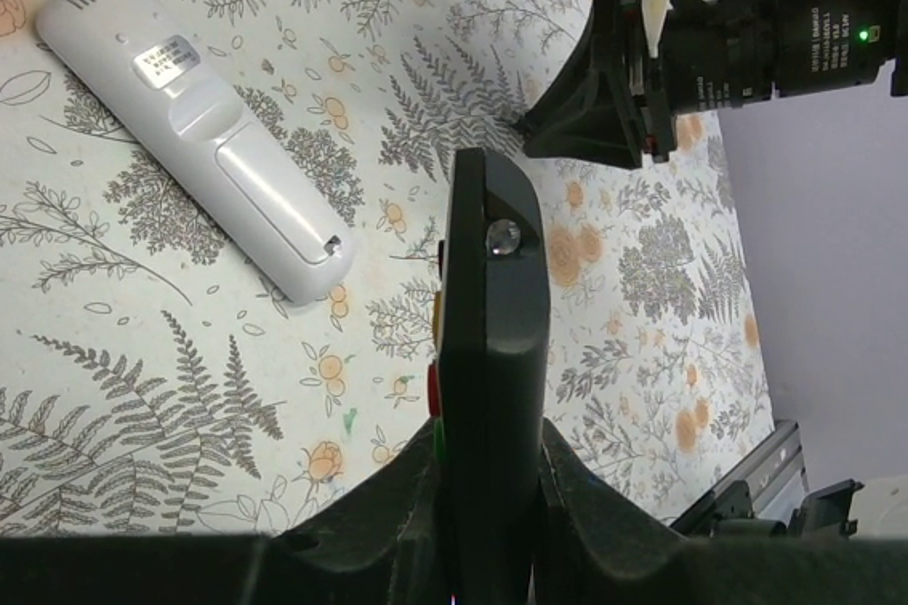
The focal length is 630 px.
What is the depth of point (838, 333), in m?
0.731
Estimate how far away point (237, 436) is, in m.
0.260
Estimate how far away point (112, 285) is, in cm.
23.1
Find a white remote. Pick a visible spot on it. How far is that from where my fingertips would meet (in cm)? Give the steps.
Where the fingertips would meet: pixel (494, 427), depth ≈ 14.9 cm
White remote: pixel (104, 26), depth ≈ 22.0 cm
Ahead = object depth - fingertip depth = 22.0 - 14.9 = 7.1 cm
Right of the fingertips ≈ -13.9 cm
Down from the fingertips ≈ -13.4 cm
Total distance = sqrt(ahead^2 + right^2 + down^2) = sqrt(7.1^2 + (-13.9)^2 + (-13.4)^2) = 20.6 cm
